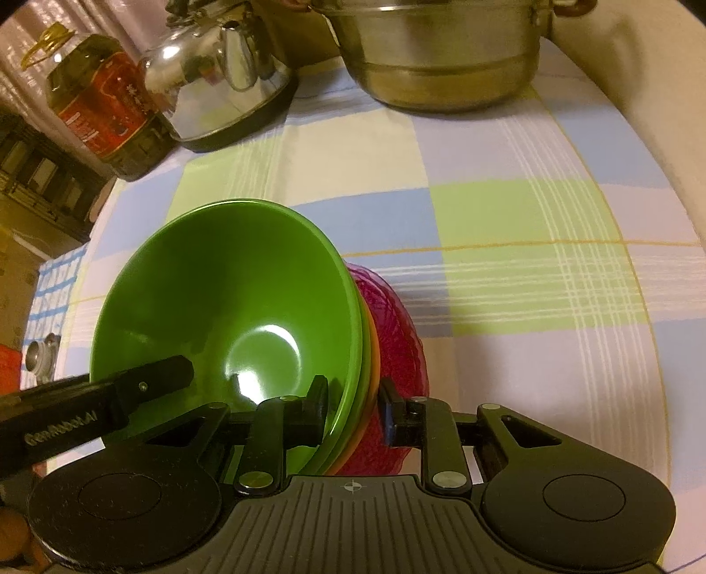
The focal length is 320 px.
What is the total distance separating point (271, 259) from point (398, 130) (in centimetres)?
27.4

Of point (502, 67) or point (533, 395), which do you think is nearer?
point (533, 395)

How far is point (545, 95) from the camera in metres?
0.310

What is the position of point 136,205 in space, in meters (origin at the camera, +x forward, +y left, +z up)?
(0.445, 0.358, 0.166)

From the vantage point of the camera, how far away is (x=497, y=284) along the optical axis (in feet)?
0.799

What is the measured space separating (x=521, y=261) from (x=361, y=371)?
0.659ft

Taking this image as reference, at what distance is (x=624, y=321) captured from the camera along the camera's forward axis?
199 mm

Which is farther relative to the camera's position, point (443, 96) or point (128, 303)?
point (443, 96)

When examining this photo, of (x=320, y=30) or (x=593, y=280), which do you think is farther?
(x=320, y=30)

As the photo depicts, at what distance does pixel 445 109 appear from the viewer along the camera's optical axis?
31.6cm

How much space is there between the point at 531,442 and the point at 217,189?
43.5 centimetres

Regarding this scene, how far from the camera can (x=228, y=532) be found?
1.63 inches

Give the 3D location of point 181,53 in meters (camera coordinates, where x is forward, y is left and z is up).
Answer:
(0.294, 0.225, 0.331)

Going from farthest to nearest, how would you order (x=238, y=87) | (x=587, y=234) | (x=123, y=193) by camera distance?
(x=123, y=193) > (x=238, y=87) > (x=587, y=234)

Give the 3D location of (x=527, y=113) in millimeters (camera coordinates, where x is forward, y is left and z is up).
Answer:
(305, -211, 230)

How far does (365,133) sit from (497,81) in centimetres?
16.8

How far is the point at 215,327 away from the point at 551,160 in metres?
0.343

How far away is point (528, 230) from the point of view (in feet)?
0.829

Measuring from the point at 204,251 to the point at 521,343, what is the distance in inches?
8.65

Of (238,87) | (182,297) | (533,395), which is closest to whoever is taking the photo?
(182,297)

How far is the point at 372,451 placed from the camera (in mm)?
156

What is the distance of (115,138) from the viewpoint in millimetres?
389

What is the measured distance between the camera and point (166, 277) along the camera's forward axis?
157 mm
